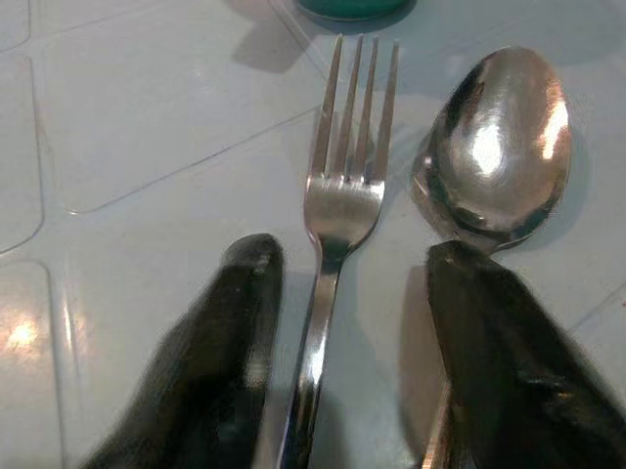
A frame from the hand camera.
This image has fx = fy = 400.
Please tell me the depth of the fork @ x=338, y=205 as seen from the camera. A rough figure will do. The fork @ x=338, y=205 sits 5 inches from the camera.
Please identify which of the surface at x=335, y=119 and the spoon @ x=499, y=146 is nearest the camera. Of the surface at x=335, y=119 and the spoon @ x=499, y=146, the camera is closer to the spoon @ x=499, y=146.
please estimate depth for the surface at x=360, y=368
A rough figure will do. The camera's distance to the surface at x=360, y=368 comes out to 4 inches.
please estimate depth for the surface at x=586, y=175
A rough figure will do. The estimated depth of the surface at x=586, y=175 from the camera is 5 inches.
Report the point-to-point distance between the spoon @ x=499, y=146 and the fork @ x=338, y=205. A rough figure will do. The direct distance between the spoon @ x=499, y=146 and the fork @ x=338, y=205 works out to 2 inches.
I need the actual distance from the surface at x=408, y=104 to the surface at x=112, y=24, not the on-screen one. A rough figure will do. Straight-line distance, the surface at x=408, y=104 to the surface at x=112, y=24: 5 inches.
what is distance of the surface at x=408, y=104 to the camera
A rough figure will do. Looking through the camera, the surface at x=408, y=104 is about 6 inches away.
